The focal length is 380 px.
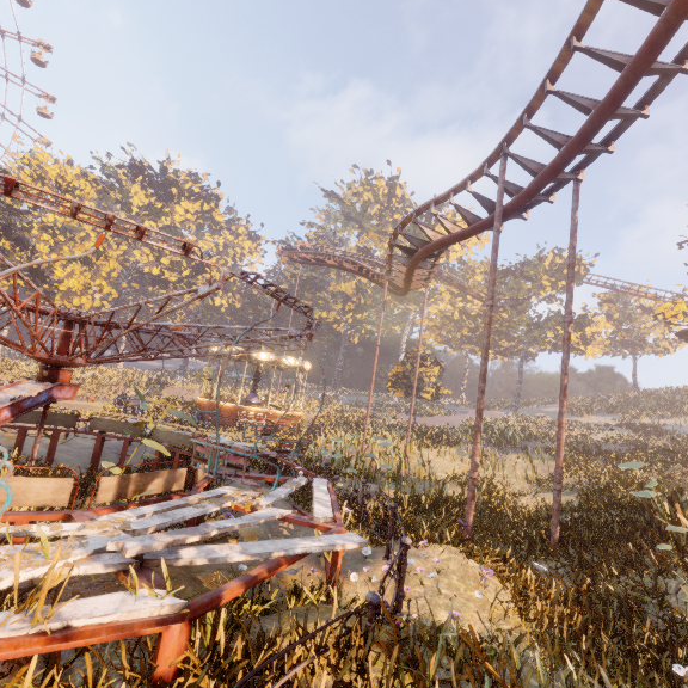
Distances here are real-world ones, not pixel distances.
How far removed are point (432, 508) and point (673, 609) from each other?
5.47 meters

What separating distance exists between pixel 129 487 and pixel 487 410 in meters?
54.6

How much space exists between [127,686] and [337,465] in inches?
486

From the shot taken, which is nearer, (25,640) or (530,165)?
(25,640)

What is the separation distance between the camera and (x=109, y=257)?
110ft

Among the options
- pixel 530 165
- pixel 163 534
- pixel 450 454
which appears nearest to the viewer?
pixel 163 534

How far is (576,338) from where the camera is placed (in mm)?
42173

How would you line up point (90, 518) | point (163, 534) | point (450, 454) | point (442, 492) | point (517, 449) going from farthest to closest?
point (450, 454)
point (517, 449)
point (442, 492)
point (90, 518)
point (163, 534)

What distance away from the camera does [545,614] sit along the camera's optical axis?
237 inches

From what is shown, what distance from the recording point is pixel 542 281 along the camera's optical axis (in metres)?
44.9

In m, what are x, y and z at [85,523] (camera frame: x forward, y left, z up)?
(4.28, 2.92, -2.02)

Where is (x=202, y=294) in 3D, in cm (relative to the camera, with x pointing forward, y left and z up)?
(477, 179, 64)

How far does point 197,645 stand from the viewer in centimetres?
323

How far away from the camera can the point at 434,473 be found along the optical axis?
16941mm

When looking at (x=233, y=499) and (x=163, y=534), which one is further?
(x=233, y=499)

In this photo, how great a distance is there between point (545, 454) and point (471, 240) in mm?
50279

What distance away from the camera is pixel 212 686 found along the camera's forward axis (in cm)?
292

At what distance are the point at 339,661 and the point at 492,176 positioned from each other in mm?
10963

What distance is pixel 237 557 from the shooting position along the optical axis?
4218 mm

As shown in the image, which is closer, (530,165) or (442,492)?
(530,165)

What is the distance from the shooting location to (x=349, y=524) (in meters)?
9.11

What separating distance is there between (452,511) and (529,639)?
5.95 m

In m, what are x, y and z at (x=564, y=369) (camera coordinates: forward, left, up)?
(9.39, -5.33, -0.60)
